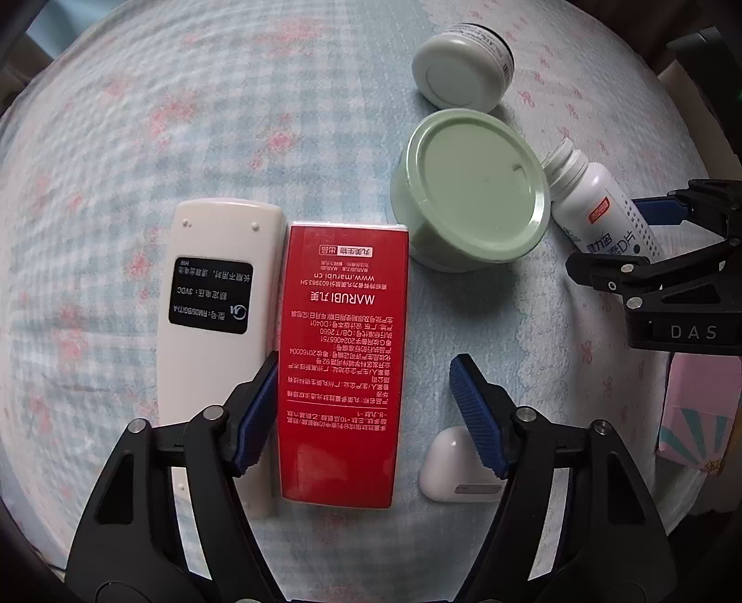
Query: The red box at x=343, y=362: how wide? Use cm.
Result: Roughly 4.1 cm.
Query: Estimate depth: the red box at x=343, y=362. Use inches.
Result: Roughly 3.5 in.
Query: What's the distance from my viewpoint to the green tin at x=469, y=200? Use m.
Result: Roughly 0.101 m.
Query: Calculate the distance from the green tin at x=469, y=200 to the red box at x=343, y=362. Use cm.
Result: Roughly 7.4 cm.
